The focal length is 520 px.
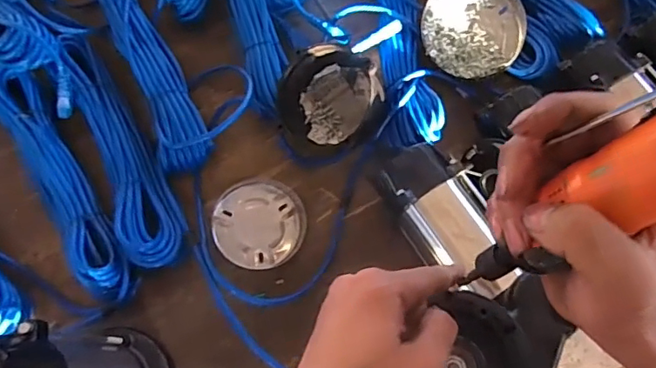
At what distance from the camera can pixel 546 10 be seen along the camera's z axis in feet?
2.272

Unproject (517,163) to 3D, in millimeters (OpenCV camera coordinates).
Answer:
(86, -9, 226)

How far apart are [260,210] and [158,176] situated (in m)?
0.139

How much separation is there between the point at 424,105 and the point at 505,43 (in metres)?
0.158

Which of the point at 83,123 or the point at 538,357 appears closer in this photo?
the point at 538,357

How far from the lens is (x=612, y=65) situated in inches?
24.04

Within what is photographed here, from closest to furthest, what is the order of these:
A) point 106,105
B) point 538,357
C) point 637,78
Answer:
1. point 538,357
2. point 637,78
3. point 106,105

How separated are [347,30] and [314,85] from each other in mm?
103

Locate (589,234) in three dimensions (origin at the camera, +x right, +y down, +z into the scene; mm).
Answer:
(103, 20, 193)

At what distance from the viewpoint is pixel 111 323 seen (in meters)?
0.627

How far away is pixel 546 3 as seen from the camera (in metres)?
0.696

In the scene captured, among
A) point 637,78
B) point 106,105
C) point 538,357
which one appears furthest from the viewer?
point 106,105

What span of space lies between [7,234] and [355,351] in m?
0.633

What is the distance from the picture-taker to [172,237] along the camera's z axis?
63.6 centimetres

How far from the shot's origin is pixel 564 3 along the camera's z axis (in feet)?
2.261

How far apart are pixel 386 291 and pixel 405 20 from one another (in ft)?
1.681

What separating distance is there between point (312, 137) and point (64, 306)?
35.3 cm

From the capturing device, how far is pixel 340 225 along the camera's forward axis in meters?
0.668

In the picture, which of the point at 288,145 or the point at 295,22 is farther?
the point at 295,22

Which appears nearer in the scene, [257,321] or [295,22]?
[257,321]

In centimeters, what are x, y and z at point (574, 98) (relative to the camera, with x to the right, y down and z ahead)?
(10.6, -3.7, 21.1)

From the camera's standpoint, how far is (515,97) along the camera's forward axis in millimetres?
605

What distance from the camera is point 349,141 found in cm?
61.2
